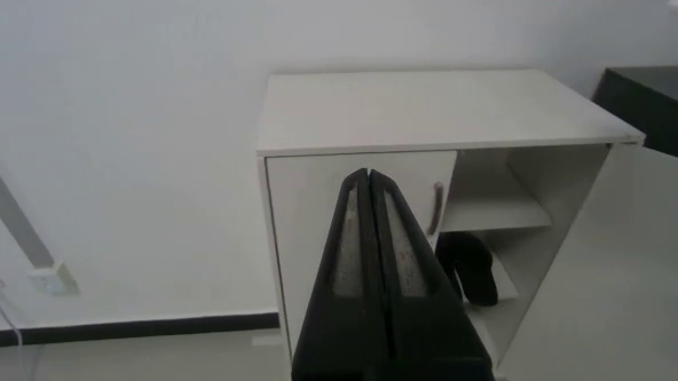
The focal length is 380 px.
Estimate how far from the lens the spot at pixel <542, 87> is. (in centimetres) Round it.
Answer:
Maybe 56 centimetres.
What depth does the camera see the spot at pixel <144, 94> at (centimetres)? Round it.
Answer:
Roughly 60 centimetres from the viewpoint.
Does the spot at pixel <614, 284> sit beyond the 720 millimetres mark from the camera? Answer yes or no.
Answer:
No.
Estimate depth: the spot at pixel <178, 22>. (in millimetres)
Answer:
Looks like 545 millimetres.
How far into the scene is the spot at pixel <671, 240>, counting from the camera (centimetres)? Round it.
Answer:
Around 46 centimetres.
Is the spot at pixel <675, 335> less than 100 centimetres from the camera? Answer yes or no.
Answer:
Yes.
